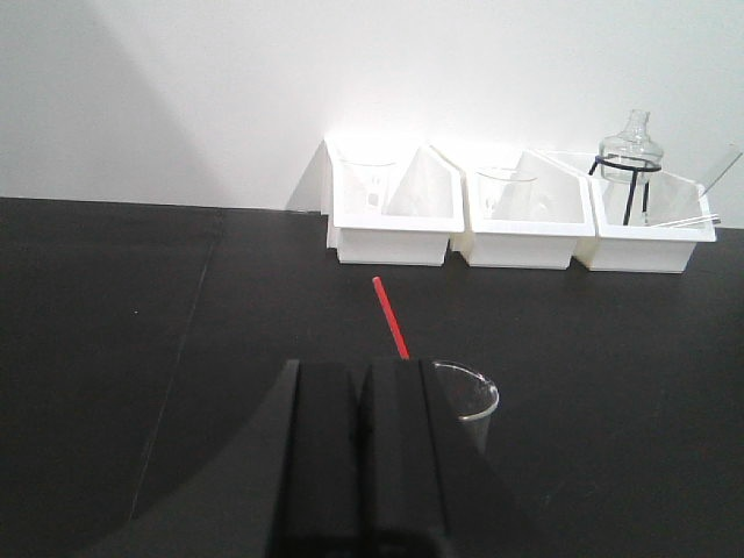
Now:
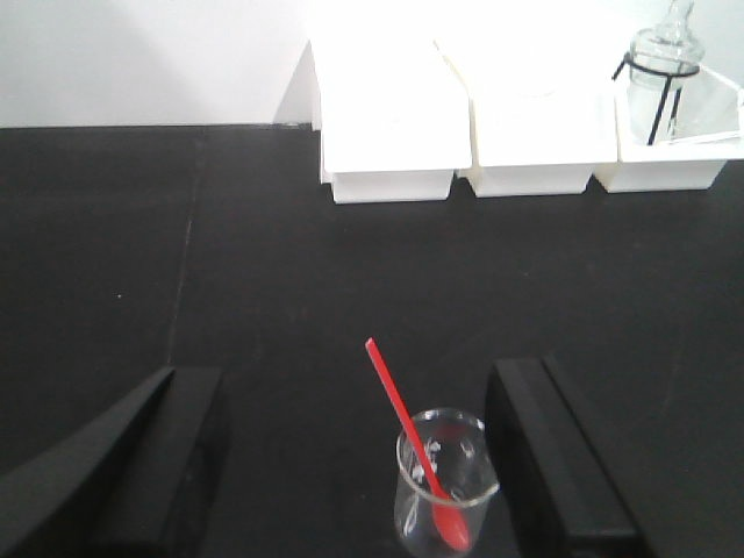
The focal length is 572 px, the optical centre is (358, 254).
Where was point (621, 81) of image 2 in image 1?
[595, 177]
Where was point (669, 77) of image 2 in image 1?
[635, 170]
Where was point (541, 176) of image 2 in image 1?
[527, 249]
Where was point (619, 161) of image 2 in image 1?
[597, 236]
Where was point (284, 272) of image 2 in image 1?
[290, 305]
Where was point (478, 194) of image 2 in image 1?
[471, 264]
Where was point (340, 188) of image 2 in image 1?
[345, 248]
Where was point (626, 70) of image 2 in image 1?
[598, 168]
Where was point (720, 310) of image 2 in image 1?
[702, 355]
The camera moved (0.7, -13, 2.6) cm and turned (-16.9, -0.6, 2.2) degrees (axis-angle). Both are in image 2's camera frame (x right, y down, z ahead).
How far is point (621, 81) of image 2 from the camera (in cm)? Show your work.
Match in image 1: (595, 177)
Lens distortion: small
With the camera's turn undone = (595, 177) rotated by (16.9, 0.6, -2.2) degrees = (618, -19)
Disparity in y = -19 − 81 = -100 px
Pixels from centre = -19 − 254 = -273 px
Depth = (focal length × move down − pixels from centre × move ahead) ÷ disparity = (572 × (-13) − (-273) × 2.6) ÷ (-100) = (-7436 − (-709.8)) ÷ (-100) = -6726.2 ÷ (-100) = 67.3 cm
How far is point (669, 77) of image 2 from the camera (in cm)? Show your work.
Match in image 1: (635, 170)
Lens distortion: small
With the camera's turn undone = (635, 170) rotated by (16.9, 0.6, -2.2) degrees = (663, -29)
Disparity in y = -29 − 77 = -106 px
Pixels from centre = -29 − 254 = -283 px
Depth = (focal length × move down − pixels from centre × move ahead) ÷ disparity = (572 × (-13) − (-283) × 2.6) ÷ (-106) = (-7436 − (-735.8)) ÷ (-106) = -6700.2 ÷ (-106) = 63.2 cm
